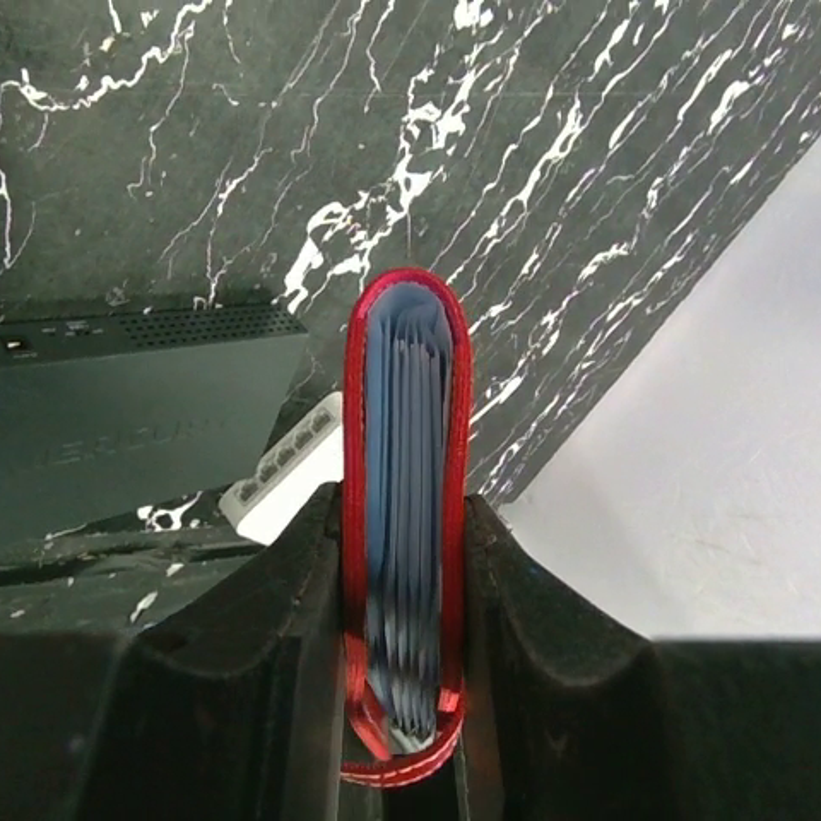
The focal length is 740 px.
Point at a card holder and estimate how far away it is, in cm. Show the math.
Pixel: (406, 366)
Endpoints: (343, 526), (461, 529)
Apparent size = √((461 − 343)² + (529 − 526)²) = 118 px
Actual size ≈ 1.9 cm
Depth = focal length × actual size ÷ apparent size = 740 × 1.9 ÷ 118 = 11.9 cm
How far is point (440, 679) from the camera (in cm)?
12.4
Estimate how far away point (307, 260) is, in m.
0.359
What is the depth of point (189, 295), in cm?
32.3
